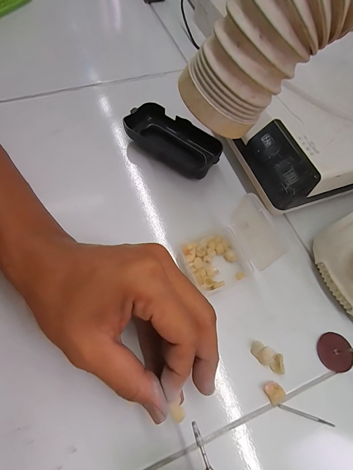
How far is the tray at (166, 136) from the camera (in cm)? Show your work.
Edges: (130, 110), (216, 163)
True size ≈ 11.4 cm
Apparent size = √((216 - 130)² + (163 - 110)²) = 101 px
Focal length ≈ 270 px
Distance from the camera = focal length × true size / apparent size = 270 × 11.4 / 101 = 30.5 cm
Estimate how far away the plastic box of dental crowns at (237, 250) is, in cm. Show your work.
Edges: (191, 281), (271, 217)
True size ≈ 8.9 cm
Apparent size = √((271 - 191)² + (281 - 217)²) = 102 px
Distance from the camera = focal length × true size / apparent size = 270 × 8.9 / 102 = 23.6 cm
